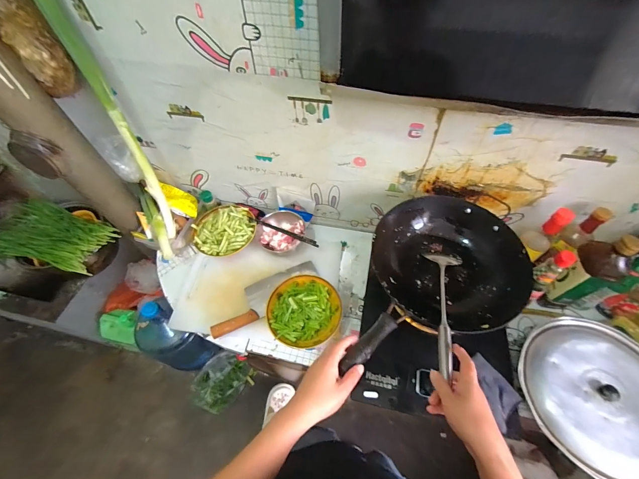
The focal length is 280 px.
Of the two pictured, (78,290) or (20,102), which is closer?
(20,102)

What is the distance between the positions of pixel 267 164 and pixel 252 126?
11.1 centimetres

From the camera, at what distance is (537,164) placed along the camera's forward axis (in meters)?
0.61

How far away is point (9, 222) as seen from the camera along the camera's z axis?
3.800 ft

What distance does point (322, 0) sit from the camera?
15.85 inches

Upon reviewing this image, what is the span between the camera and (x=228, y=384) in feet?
4.08

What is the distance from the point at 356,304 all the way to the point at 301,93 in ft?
1.83

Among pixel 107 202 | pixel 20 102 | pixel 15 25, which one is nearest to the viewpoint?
pixel 15 25

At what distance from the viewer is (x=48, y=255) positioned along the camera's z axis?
1002mm

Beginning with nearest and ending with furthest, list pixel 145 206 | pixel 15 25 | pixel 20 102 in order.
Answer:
pixel 15 25 → pixel 20 102 → pixel 145 206

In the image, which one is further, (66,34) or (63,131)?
(63,131)

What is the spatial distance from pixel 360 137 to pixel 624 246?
0.58 metres

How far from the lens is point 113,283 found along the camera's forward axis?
1.34 metres

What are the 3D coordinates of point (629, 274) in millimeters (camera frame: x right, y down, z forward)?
(666, 75, 602)

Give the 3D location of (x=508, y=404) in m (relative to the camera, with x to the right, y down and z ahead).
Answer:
(0.376, 0.329, 0.559)

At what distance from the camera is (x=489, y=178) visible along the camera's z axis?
2.184ft

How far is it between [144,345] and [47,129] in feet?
2.63

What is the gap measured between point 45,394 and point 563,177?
2.16 meters

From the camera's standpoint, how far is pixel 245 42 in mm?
537

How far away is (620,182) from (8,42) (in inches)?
50.52

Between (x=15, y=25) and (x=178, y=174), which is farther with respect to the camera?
(x=178, y=174)

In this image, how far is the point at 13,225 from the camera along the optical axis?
116.7cm

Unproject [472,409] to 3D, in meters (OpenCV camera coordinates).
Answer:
(0.195, 0.216, 0.356)
